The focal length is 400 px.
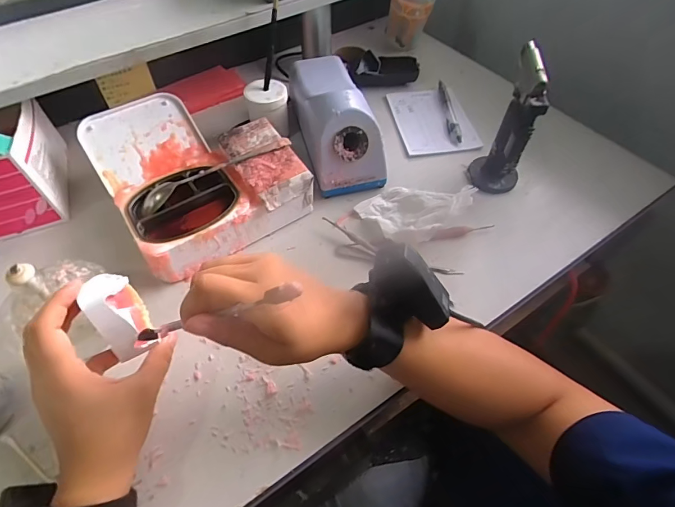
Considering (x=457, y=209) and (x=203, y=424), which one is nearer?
(x=203, y=424)

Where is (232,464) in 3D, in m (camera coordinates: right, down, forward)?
(-0.085, 0.171, 0.320)

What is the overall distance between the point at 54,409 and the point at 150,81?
0.502 m

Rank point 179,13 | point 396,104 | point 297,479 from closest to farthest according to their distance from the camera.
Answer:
point 297,479, point 179,13, point 396,104

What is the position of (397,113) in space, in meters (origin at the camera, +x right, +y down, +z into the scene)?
(0.088, -0.204, 0.579)

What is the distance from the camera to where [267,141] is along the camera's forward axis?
446 millimetres

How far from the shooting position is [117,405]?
0.901 ft

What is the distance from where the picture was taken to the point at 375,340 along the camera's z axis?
0.282 meters

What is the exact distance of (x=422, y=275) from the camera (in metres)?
0.267

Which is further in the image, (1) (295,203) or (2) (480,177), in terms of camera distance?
(2) (480,177)

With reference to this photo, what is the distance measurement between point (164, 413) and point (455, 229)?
0.340m

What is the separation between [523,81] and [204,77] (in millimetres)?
471

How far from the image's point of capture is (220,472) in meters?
0.317

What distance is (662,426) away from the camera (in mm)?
802

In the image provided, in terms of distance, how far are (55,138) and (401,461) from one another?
2.069 ft

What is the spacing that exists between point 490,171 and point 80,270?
44.6 centimetres

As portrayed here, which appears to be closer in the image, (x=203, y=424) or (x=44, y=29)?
(x=203, y=424)

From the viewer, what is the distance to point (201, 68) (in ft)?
2.060

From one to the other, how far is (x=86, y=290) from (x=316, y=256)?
221mm

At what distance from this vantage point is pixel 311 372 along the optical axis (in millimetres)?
362

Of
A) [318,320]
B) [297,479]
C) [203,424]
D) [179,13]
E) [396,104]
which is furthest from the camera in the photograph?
[396,104]

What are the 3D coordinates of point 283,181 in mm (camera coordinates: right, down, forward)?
(-57, -77, 421)

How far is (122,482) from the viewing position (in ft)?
0.896
